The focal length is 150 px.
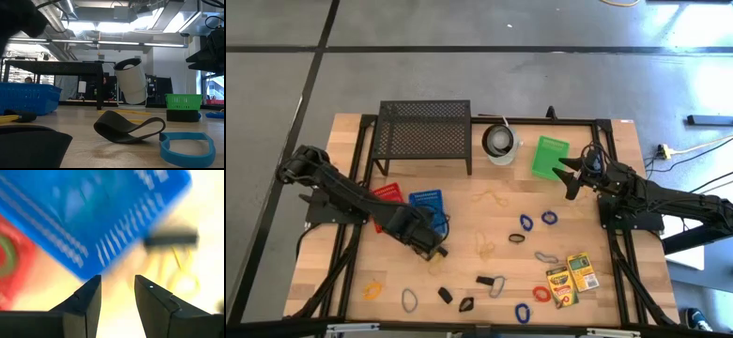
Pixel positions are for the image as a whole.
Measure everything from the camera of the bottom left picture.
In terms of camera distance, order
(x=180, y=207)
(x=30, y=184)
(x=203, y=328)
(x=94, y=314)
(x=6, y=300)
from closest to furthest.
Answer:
(x=203, y=328) → (x=94, y=314) → (x=30, y=184) → (x=180, y=207) → (x=6, y=300)

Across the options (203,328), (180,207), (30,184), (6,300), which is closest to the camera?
(203,328)

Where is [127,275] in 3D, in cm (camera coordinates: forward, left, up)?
(19.0, -1.9, -2.6)

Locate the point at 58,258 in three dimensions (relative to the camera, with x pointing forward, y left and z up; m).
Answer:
(0.118, 0.043, -0.004)

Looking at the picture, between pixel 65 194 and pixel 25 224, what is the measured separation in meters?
0.061

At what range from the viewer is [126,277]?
191 mm

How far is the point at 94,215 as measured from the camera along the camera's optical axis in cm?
16.2

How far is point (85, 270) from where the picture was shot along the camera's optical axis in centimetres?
13.1

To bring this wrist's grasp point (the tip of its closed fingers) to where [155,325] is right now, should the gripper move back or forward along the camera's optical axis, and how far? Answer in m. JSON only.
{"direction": "back", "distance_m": 0.037}

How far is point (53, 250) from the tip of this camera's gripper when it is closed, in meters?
0.055

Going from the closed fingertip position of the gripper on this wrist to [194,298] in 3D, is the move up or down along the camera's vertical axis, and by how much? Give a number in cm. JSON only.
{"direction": "down", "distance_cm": 4.0}

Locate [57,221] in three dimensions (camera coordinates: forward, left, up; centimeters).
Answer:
(16.1, 5.9, 3.5)

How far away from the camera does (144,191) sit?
15.8 centimetres

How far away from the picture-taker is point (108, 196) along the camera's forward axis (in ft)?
0.519

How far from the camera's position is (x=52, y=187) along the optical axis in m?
0.151

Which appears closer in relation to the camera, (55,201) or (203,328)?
(203,328)

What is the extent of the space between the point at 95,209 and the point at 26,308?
0.159m

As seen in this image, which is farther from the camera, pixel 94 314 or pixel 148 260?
pixel 148 260

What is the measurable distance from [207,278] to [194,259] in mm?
34

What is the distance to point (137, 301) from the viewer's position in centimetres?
9.7

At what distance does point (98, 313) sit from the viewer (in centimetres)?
8.8

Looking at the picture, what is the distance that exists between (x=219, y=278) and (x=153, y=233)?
112mm

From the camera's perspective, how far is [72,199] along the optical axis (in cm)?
15.7

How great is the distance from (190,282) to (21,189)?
22.4 cm

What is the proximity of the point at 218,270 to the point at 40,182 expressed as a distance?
23.1 centimetres

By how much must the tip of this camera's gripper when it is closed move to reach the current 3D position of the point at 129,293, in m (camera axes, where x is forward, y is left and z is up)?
(0.088, -0.019, -0.032)

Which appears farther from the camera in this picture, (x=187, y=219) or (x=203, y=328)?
(x=187, y=219)
